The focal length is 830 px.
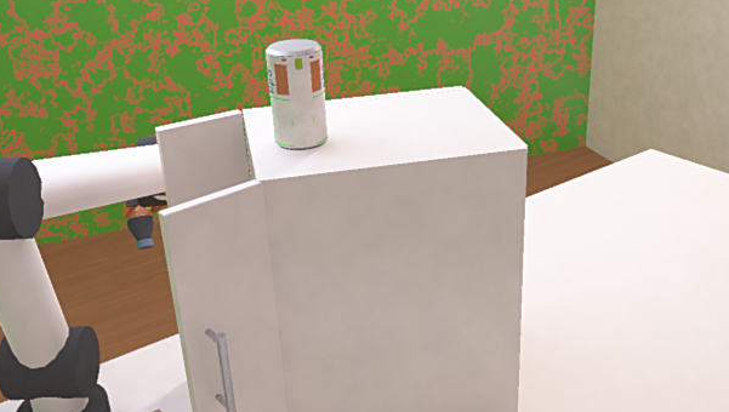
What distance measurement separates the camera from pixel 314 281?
996 mm

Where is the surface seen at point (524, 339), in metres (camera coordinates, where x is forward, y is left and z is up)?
(1.325, -0.254, -0.213)

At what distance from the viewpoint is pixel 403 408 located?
1.10 metres

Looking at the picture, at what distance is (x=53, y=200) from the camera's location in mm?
1034

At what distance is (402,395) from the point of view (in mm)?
1093

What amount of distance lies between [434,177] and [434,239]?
0.08m

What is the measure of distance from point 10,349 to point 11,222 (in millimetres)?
257

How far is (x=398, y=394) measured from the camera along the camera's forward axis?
3.578 feet

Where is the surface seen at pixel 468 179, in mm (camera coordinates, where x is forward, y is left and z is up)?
(980, -123, 31)

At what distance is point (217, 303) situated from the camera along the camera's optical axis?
93.8cm

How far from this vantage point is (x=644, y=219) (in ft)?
5.52

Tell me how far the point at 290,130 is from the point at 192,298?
23.2 cm

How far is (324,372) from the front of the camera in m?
1.05

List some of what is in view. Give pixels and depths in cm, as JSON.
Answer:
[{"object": "can", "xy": [297, 93], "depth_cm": 97.4}]
